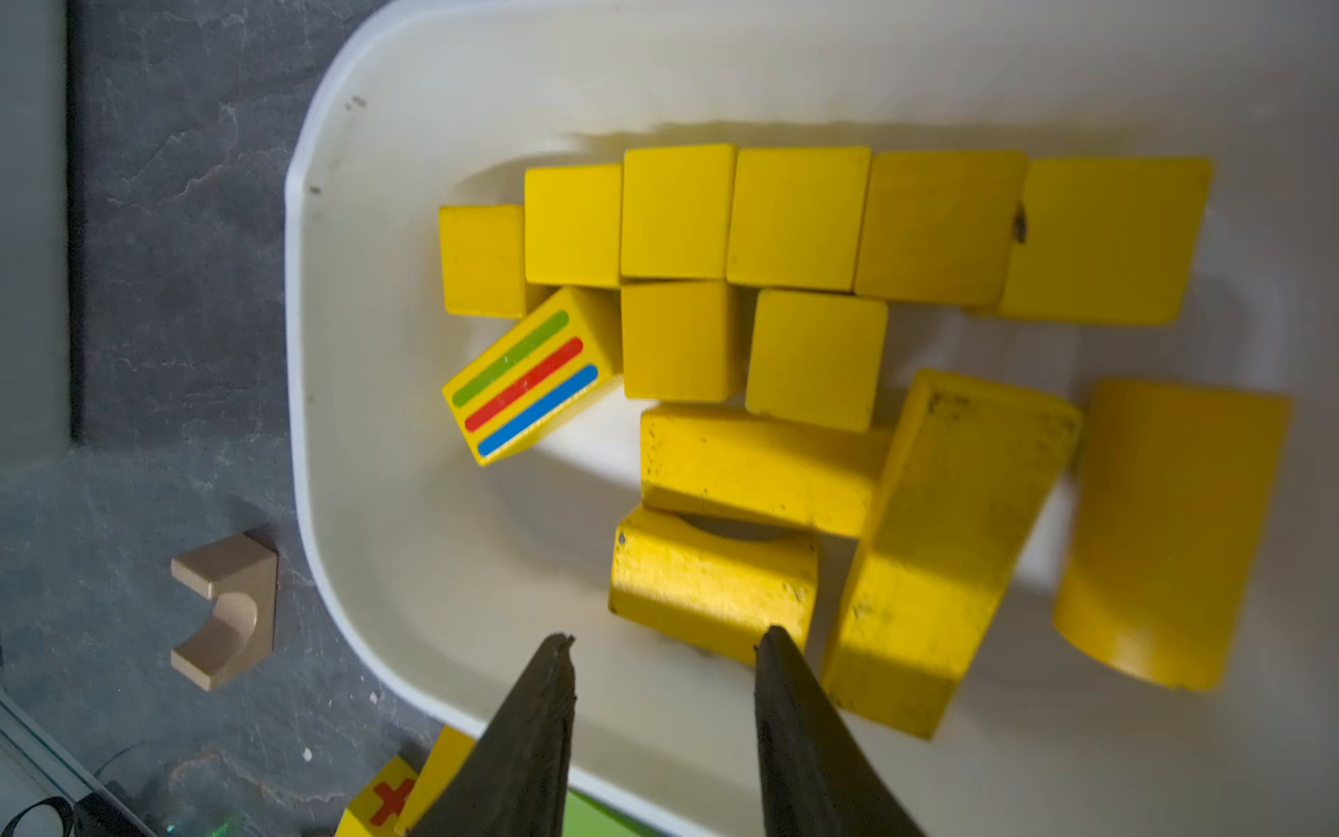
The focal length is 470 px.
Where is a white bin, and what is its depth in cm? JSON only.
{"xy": [305, 364], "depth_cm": 13.4}
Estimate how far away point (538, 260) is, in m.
0.138
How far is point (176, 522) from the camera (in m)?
0.268
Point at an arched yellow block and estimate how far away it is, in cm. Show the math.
Location: (713, 580)
Opposite edges: (612, 572), (815, 605)
Span in pixels = √((815 − 612)² + (605 − 572)²) = 206 px
True span ≈ 5.9 cm
Depth = focal length × true span ÷ span in pixels = 470 × 5.9 ÷ 206 = 13.5 cm
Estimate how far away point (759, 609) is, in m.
0.131
